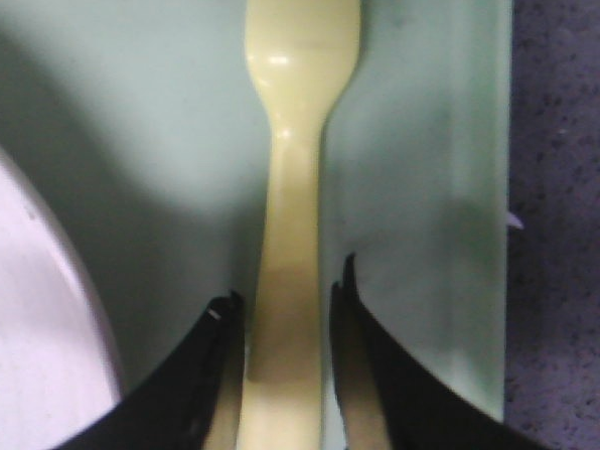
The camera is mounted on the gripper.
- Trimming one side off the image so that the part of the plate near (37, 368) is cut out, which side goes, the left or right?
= left
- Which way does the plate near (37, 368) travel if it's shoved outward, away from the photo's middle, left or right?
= left
